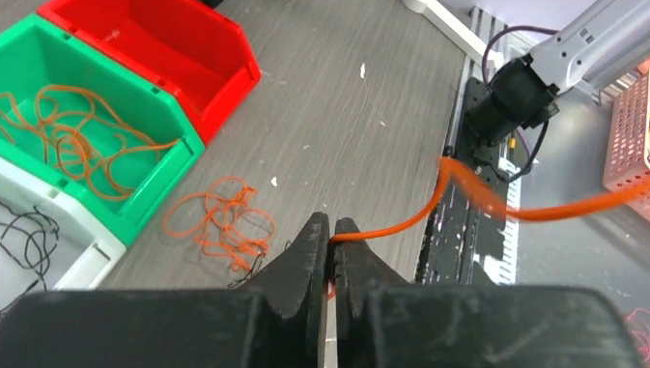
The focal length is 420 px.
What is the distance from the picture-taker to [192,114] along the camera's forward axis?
39.9cm

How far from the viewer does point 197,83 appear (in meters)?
0.484

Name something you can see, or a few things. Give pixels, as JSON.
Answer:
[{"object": "orange cable", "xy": [390, 226]}]

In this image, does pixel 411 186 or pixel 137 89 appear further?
pixel 411 186

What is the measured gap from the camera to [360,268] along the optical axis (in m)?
0.092

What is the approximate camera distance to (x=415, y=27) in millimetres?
693

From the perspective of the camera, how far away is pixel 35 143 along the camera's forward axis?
1.274ft

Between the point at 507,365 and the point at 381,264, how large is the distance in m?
0.066

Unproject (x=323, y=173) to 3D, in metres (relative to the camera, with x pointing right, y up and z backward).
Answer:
(-0.002, 0.013, -0.496)

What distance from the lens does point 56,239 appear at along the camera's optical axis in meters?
0.326

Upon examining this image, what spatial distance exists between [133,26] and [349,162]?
11.81 inches

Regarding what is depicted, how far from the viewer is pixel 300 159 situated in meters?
0.493

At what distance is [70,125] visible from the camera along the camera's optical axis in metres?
0.408

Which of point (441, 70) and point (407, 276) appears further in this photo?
point (441, 70)

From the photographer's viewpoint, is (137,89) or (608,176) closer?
(137,89)

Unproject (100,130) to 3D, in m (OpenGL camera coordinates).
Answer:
(-0.222, 0.053, -0.415)

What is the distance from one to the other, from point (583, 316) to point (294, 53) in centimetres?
56.5

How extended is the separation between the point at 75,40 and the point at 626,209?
31.83 inches
